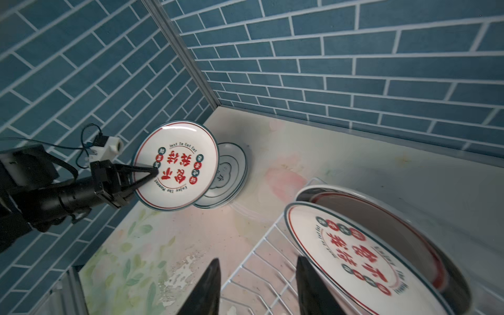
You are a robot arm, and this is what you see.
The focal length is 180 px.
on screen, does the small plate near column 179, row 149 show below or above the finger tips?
Above.
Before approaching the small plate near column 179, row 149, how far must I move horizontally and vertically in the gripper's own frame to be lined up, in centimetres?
Left by 17.7 centimetres / down by 7.0 centimetres.
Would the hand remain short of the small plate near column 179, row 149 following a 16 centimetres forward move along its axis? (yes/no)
Yes.
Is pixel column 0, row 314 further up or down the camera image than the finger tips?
Down.
